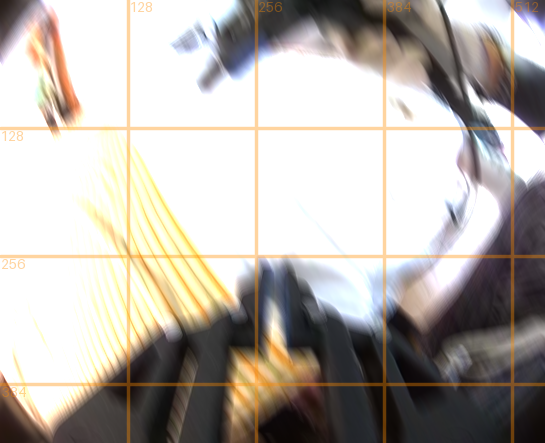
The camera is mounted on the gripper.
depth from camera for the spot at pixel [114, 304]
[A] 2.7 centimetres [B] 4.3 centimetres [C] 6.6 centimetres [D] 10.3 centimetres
D

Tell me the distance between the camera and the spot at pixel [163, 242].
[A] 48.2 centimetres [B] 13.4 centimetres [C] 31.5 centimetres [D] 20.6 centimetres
B

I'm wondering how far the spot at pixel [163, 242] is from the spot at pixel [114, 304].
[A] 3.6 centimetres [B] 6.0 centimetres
B

